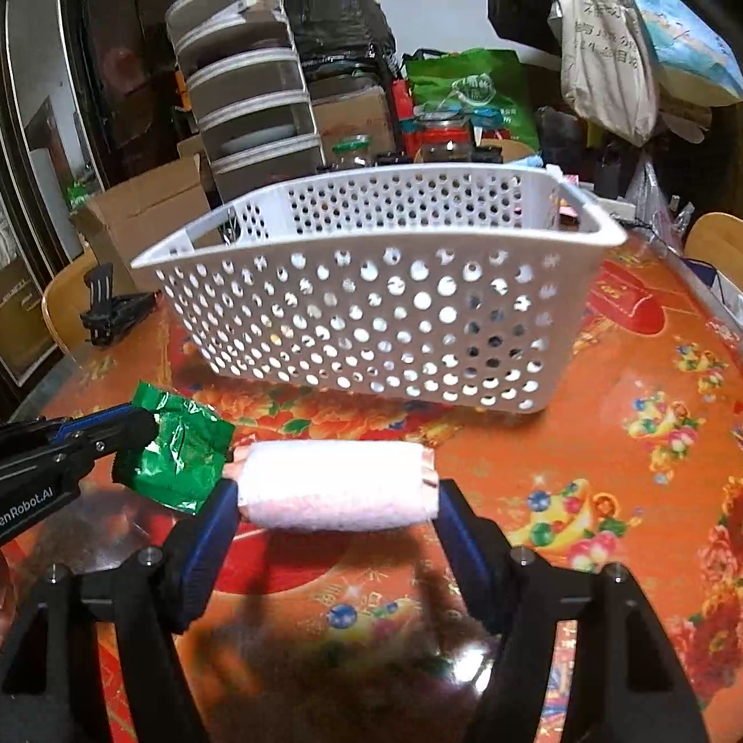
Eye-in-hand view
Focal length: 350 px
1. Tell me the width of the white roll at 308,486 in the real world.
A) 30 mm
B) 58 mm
A
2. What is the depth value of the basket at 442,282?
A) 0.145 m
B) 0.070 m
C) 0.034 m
A
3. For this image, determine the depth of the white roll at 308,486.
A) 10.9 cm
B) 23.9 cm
A
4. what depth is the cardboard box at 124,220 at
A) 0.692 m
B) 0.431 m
B
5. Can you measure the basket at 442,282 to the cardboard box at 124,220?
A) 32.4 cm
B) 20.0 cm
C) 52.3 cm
C
